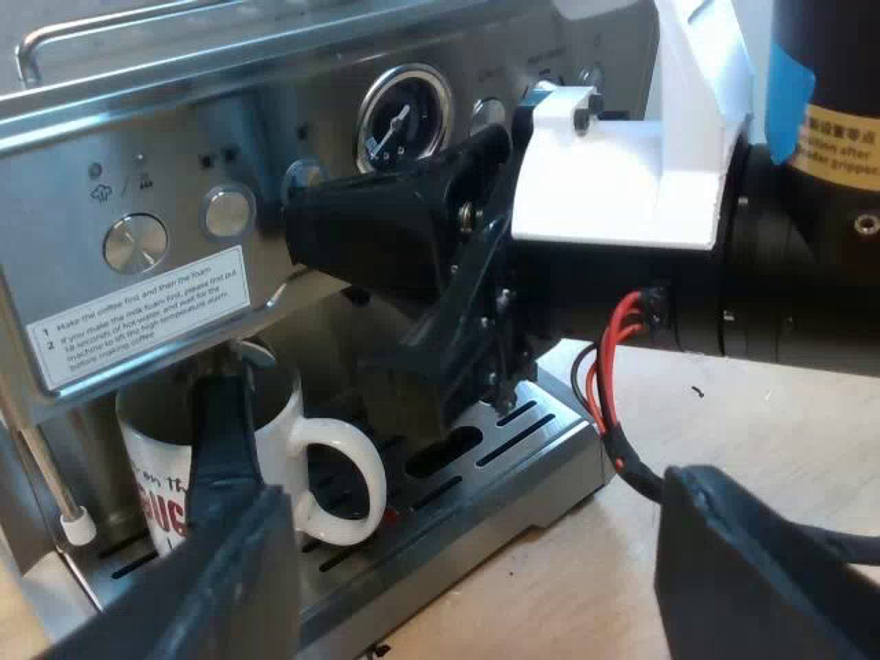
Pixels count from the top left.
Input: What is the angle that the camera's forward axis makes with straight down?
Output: Roughly 53 deg
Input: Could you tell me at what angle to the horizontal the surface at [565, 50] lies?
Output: Roughly 89 deg
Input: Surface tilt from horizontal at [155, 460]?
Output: Roughly 86 deg
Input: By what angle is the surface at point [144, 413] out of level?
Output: Roughly 9 deg
